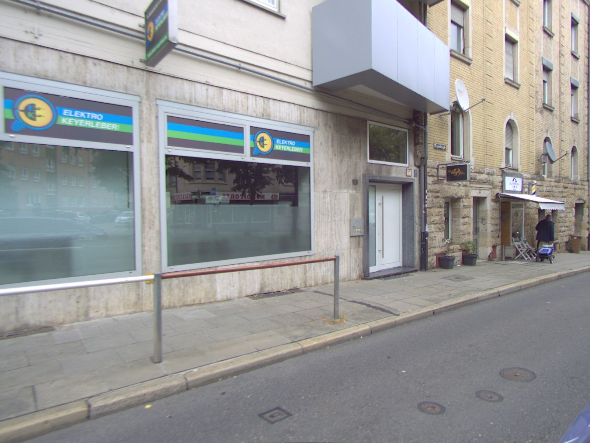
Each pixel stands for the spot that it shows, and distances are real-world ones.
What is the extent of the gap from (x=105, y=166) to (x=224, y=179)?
6.85m

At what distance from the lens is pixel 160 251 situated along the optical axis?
231 inches

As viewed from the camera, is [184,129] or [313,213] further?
[313,213]

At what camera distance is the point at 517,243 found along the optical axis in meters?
14.4

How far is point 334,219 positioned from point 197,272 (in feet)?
11.0

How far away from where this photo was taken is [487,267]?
434 inches

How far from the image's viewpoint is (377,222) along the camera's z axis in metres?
9.57

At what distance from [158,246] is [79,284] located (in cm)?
115

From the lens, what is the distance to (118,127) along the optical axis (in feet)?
17.9

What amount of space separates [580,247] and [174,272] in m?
23.6

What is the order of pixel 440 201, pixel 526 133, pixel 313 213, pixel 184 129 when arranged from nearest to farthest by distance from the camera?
pixel 184 129 → pixel 313 213 → pixel 440 201 → pixel 526 133

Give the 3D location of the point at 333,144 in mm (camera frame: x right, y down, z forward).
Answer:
(872, -1651, 8159)

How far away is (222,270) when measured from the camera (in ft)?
21.4

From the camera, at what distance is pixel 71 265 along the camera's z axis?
17.0ft

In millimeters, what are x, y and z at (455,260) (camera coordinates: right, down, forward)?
(4938, 1150, 11071)

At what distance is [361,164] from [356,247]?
1.93 meters

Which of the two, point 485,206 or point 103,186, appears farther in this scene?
point 485,206

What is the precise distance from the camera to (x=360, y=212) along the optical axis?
28.8ft

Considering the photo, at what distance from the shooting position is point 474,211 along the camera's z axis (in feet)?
43.7

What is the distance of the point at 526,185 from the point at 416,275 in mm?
8984

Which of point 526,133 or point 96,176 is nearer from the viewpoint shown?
point 96,176

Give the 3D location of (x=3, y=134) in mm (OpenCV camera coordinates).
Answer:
(-3582, -1031, 4654)

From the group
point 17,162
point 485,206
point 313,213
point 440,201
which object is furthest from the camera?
point 485,206
